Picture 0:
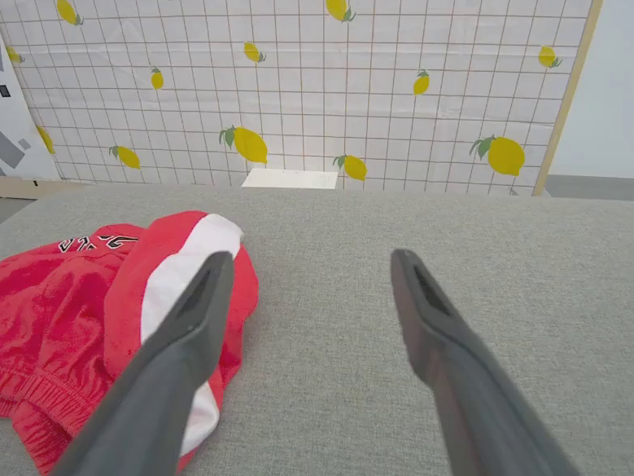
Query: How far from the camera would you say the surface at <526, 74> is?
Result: 74.7 centimeters
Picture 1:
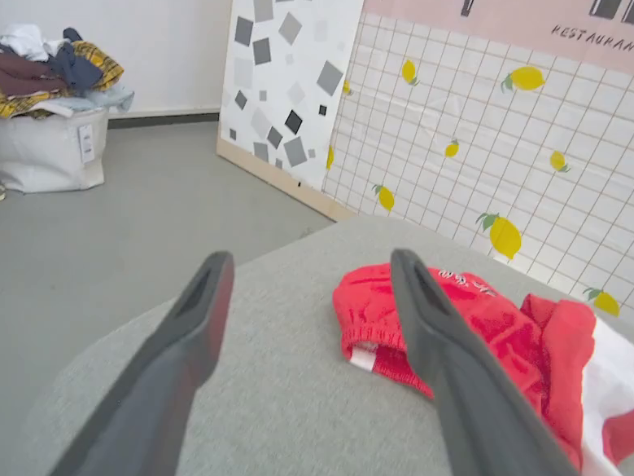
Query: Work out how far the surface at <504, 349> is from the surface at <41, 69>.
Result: 109.6 centimeters
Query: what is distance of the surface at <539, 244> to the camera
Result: 90.4 centimeters
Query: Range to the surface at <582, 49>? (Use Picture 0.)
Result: 71.2 centimeters
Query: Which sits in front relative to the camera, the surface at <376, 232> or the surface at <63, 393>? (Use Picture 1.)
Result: The surface at <63, 393>
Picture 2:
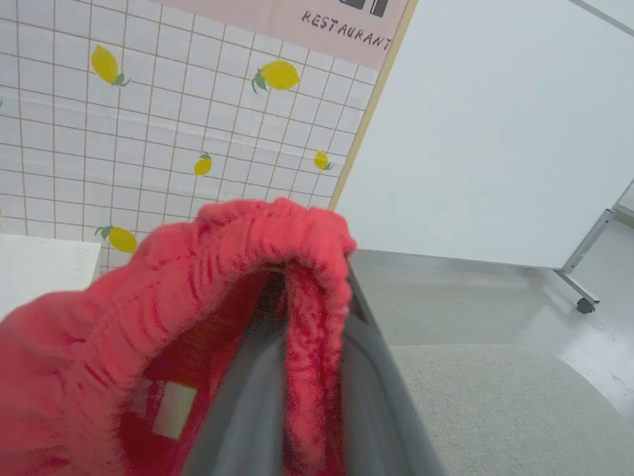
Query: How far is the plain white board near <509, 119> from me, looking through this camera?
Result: 98.4 centimeters
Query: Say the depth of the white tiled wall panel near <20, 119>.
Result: 58.0 centimeters
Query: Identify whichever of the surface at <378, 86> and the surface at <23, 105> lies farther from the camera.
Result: The surface at <378, 86>
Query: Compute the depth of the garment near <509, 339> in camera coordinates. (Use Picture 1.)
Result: 27.4 centimeters
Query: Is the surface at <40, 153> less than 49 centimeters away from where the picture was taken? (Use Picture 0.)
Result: No
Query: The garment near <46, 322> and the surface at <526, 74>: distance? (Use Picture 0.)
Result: 82.7 centimeters
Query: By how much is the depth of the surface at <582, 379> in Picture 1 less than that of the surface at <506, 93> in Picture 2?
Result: 68.6 centimeters
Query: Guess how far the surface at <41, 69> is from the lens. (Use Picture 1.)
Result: 89.8 centimeters
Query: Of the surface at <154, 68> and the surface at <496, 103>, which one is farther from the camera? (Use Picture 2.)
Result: The surface at <496, 103>
